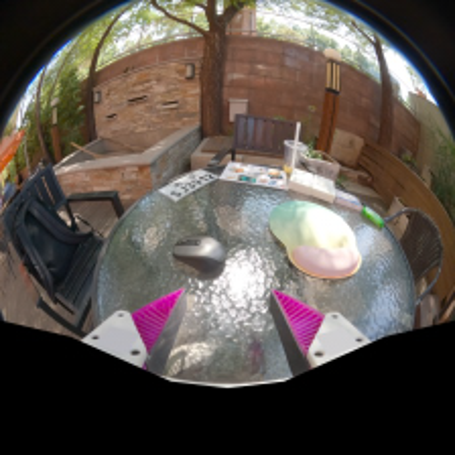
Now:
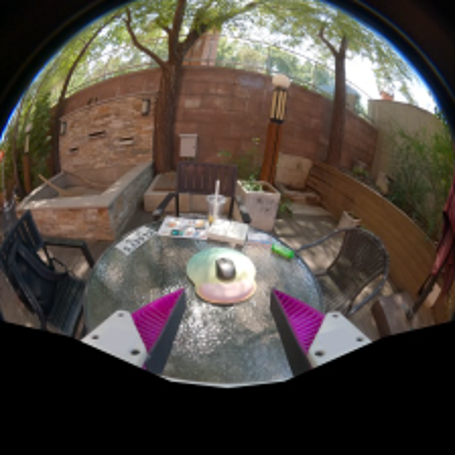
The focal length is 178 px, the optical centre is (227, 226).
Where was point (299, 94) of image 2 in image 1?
[348, 72]
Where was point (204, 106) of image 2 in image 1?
[253, 73]
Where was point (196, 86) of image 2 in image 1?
[242, 53]
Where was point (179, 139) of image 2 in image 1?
[228, 103]
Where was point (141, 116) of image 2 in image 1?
[185, 80]
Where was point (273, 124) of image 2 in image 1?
[329, 94]
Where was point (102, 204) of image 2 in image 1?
[143, 161]
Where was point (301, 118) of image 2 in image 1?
[352, 96]
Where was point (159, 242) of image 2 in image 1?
[222, 189]
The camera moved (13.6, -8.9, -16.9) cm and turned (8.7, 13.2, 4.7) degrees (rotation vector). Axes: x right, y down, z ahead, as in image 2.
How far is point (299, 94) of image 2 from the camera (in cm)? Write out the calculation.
Same point in image 1: (348, 72)
Lens distortion: too large to triangulate
Depth ≈ 277.2 cm
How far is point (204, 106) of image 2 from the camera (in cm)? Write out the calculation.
Same point in image 1: (253, 73)
Lens distortion: too large to triangulate
Depth ≈ 280.2 cm
